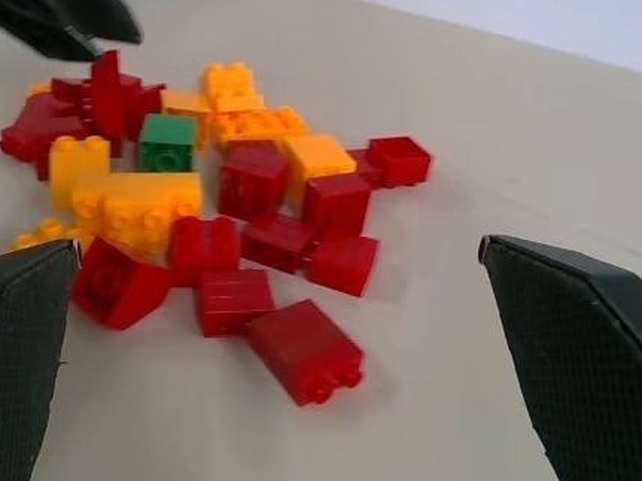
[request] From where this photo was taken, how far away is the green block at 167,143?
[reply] Its depth is about 32.0 centimeters.
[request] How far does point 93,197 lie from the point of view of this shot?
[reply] Close to 27.2 centimeters.
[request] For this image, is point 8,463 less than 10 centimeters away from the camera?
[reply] Yes.
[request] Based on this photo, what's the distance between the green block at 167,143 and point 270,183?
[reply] roughly 6.4 centimeters
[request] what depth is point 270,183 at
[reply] Point 270,183 sits about 30.8 centimeters away.
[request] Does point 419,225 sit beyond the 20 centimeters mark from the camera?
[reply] Yes.
